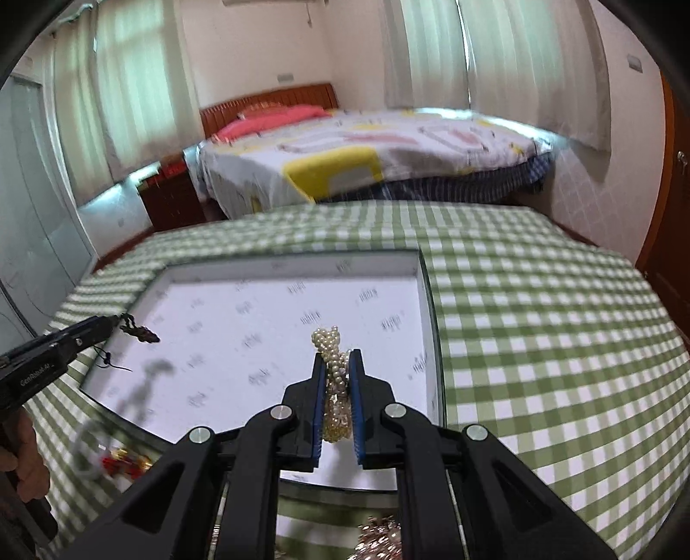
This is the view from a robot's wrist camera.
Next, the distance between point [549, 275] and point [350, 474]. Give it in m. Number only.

0.296

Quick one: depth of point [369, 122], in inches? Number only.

38.0

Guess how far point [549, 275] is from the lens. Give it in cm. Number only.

23.7

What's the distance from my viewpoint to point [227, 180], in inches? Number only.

35.6

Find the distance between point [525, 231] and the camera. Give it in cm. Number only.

33.2

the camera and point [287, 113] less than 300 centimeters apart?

Yes

